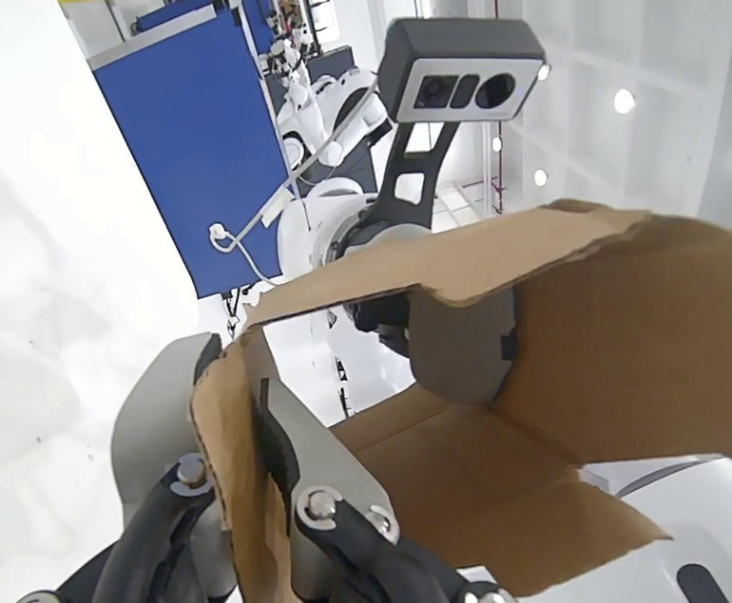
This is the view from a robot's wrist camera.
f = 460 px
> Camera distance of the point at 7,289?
About 272 mm.
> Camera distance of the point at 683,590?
About 349 mm.
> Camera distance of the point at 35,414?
About 262 mm.
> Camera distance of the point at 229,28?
About 985 mm.
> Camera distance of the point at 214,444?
About 83 mm.
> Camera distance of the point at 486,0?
About 6456 mm.
